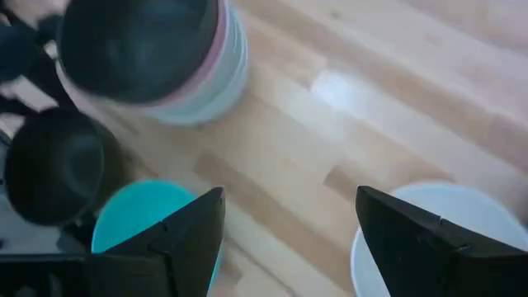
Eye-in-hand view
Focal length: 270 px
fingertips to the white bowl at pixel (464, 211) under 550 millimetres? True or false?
True.
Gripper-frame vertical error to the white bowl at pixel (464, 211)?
Down: 92 millimetres.
